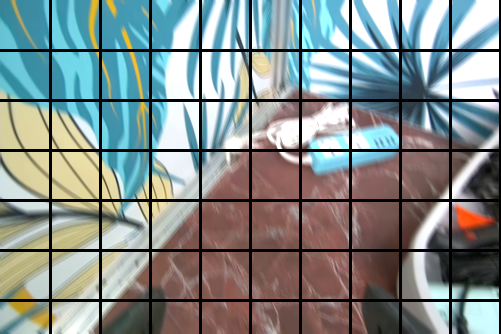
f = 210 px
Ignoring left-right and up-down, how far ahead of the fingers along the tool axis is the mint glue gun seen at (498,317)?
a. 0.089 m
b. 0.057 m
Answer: b
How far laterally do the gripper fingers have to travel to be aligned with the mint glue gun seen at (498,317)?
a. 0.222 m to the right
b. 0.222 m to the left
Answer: a
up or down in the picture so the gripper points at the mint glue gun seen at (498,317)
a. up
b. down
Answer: b
